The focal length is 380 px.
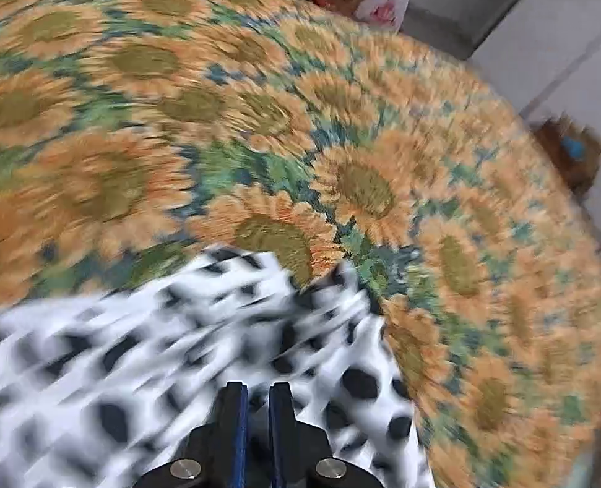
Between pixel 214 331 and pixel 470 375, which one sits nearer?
pixel 214 331

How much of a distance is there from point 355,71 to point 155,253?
267 millimetres

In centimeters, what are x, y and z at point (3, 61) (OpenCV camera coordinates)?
(-17.2, -12.1, 15.8)

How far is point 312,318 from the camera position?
0.154 m

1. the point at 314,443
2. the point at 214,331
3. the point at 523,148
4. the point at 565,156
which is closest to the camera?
the point at 314,443

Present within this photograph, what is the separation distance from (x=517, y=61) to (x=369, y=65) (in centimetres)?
361.3

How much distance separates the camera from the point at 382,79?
0.347m

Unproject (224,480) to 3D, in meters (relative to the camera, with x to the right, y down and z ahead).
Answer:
(-0.015, 0.050, 0.068)

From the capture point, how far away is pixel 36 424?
0.281ft

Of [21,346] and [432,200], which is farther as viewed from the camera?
[432,200]

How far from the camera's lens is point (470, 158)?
0.353m

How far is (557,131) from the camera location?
102.99 inches

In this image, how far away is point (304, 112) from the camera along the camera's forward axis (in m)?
0.248

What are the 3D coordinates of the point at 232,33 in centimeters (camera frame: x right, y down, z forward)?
(-4.8, -17.0, 26.7)

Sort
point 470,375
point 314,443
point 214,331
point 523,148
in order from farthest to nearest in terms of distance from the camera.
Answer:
point 523,148 → point 470,375 → point 214,331 → point 314,443

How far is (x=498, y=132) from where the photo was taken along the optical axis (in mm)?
457

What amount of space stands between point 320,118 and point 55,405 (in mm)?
230

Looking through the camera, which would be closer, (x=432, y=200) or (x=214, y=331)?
(x=214, y=331)

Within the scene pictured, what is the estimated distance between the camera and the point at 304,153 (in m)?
0.225

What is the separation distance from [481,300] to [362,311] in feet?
0.424

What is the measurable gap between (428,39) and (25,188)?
11.357 feet

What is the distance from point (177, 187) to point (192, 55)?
4.64 inches

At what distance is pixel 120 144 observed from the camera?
168mm
